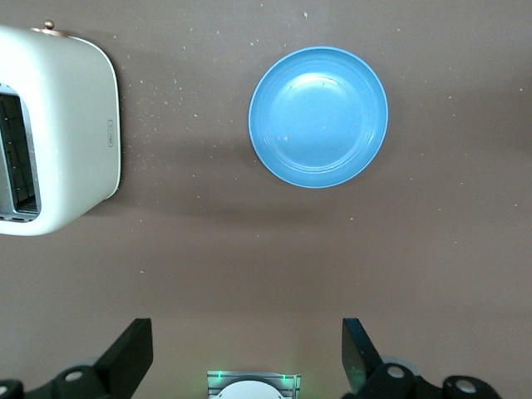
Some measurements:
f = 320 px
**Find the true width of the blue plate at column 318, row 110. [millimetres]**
198 millimeters

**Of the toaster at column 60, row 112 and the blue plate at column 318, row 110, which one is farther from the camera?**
the blue plate

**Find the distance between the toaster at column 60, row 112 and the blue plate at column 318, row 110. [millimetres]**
325 millimeters

